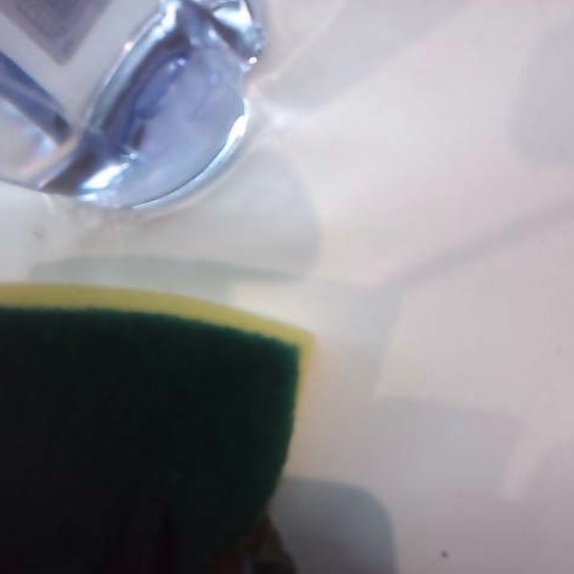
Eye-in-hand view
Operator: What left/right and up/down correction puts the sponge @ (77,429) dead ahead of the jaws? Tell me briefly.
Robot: 2.4 cm to the left and 0.8 cm up.
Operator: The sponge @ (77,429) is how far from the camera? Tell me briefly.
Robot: Depth: 9.8 cm.
